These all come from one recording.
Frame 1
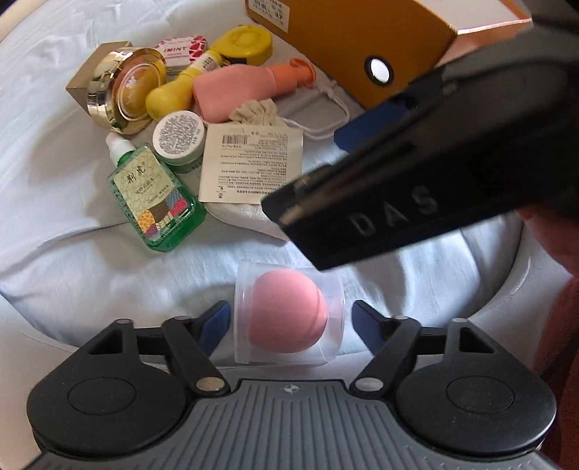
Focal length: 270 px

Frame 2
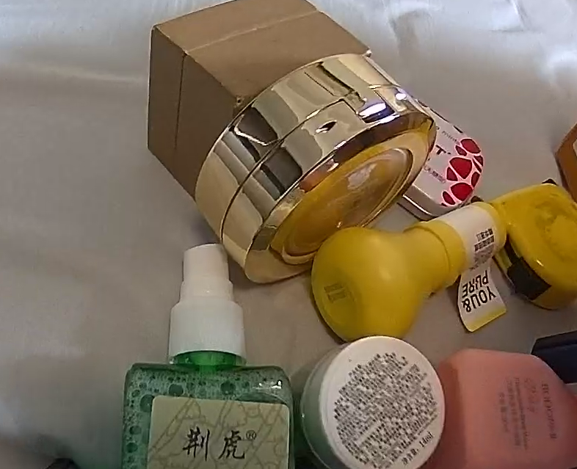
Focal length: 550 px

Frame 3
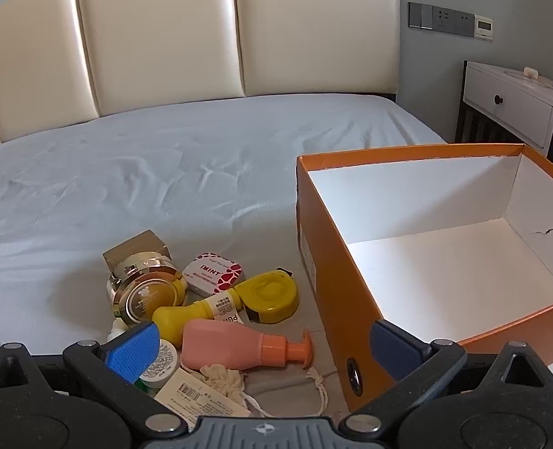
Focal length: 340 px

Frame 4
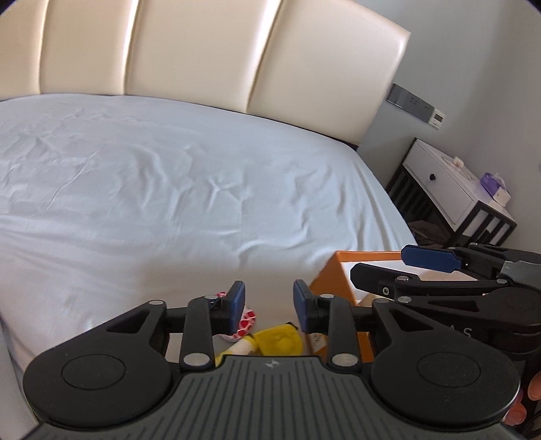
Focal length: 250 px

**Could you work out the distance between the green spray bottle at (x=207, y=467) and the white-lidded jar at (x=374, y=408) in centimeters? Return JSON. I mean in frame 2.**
{"answer_cm": 4.7}

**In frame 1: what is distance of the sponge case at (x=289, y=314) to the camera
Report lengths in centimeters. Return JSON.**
{"answer_cm": 12.6}

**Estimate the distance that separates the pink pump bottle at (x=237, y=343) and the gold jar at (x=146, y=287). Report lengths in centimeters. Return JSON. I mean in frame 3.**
{"answer_cm": 9.7}

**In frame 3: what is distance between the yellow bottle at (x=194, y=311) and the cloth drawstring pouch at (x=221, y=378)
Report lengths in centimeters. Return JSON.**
{"answer_cm": 7.6}

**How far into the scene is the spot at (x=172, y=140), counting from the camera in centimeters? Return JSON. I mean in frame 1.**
{"answer_cm": 16.8}

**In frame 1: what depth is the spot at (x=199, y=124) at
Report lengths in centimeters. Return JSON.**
{"answer_cm": 17.0}

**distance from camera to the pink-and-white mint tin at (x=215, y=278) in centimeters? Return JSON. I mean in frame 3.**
{"answer_cm": 33.3}

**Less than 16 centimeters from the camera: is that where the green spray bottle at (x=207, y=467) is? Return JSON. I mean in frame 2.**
{"answer": true}

